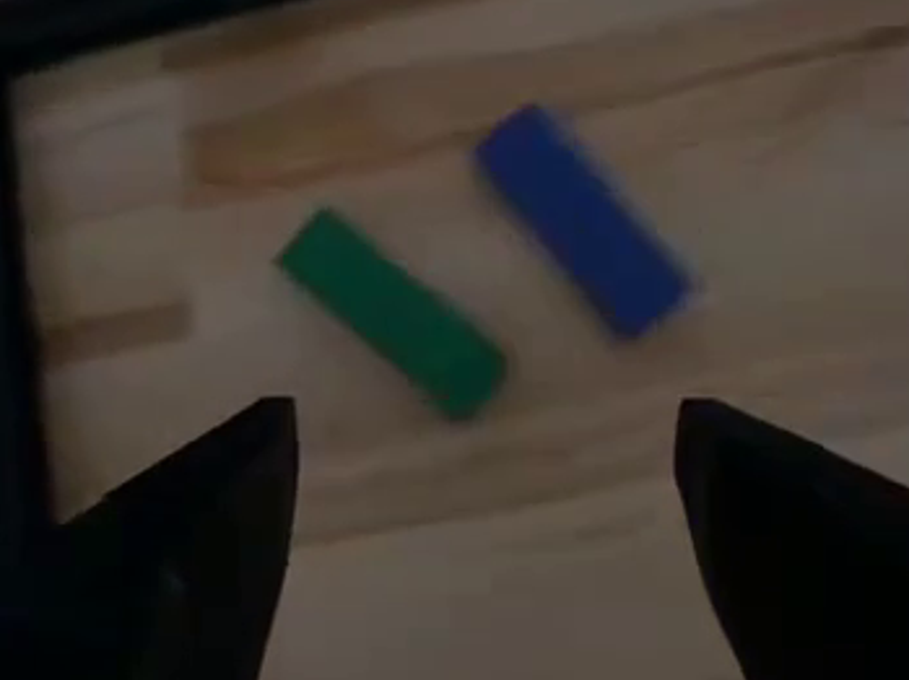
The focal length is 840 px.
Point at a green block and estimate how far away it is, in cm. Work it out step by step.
Location: (396, 312)
Edge pixels: (299, 228), (492, 398)
Apparent span = √((492 - 299)² + (398 - 228)²) = 257 px
Physical span ≈ 7.9 cm
Distance from the camera = focal length × physical span / apparent span = 840 × 7.9 / 257 = 25.8 cm
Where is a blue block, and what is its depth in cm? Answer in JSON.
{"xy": [588, 219], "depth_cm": 25.2}
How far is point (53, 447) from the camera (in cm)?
27.0
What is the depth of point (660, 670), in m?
0.235
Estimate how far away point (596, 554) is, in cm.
24.4
